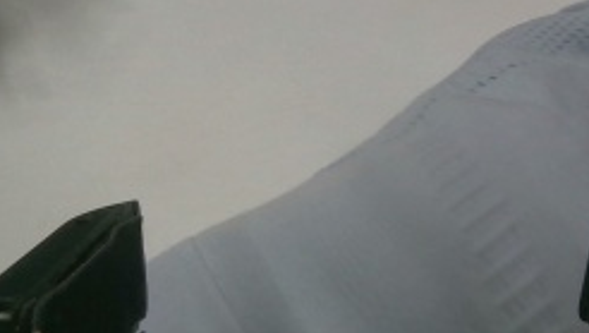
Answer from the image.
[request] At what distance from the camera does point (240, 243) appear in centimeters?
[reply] 19.1
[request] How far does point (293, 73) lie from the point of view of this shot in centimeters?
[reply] 28.4
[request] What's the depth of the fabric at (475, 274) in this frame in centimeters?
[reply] 17.2
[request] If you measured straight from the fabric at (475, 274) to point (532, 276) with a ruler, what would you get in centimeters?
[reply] 1.9
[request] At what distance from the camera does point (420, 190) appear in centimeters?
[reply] 19.2
